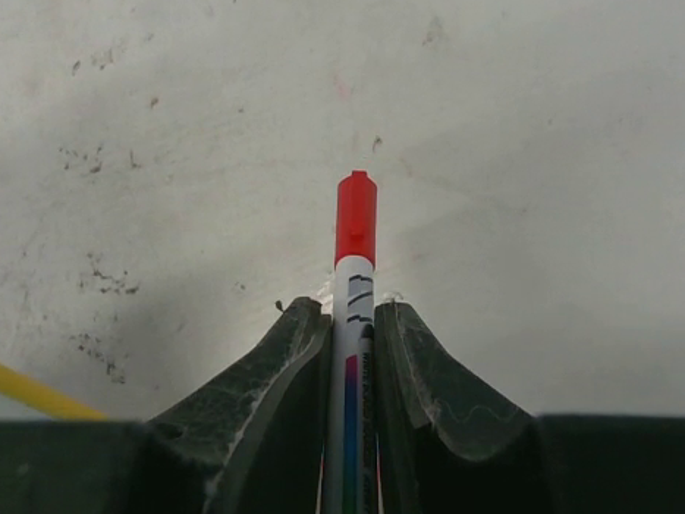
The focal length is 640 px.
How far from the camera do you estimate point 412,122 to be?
0.271m

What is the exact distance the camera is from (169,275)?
28.0cm

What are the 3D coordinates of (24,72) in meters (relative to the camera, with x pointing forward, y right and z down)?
(0.309, -0.154, -0.089)

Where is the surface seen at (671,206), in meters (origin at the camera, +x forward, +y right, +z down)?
(0.247, 0.131, -0.020)

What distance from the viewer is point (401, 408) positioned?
0.085m

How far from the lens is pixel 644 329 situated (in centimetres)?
24.3

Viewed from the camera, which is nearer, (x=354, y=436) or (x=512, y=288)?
(x=354, y=436)

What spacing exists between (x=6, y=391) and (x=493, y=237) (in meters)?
0.179

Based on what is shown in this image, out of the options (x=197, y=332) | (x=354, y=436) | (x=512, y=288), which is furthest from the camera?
(x=197, y=332)

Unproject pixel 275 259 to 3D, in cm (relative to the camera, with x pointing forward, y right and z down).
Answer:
(27.3, -2.8, 0.1)

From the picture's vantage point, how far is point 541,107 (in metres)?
0.262

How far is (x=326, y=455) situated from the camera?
0.383ft

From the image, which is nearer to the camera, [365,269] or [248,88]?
[365,269]

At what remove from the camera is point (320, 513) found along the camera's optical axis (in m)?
0.109

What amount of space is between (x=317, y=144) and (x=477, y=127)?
2.71 inches

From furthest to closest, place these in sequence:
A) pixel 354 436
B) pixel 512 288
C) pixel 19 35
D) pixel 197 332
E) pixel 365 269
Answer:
pixel 19 35, pixel 197 332, pixel 512 288, pixel 365 269, pixel 354 436

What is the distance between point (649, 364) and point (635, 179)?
0.073 m

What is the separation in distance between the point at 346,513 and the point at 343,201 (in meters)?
0.092

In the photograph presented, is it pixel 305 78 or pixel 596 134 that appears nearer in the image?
pixel 596 134

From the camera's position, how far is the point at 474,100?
0.878ft

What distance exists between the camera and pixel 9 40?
1.027 feet

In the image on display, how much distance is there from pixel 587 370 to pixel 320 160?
0.138 m

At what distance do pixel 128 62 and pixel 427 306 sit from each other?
180mm
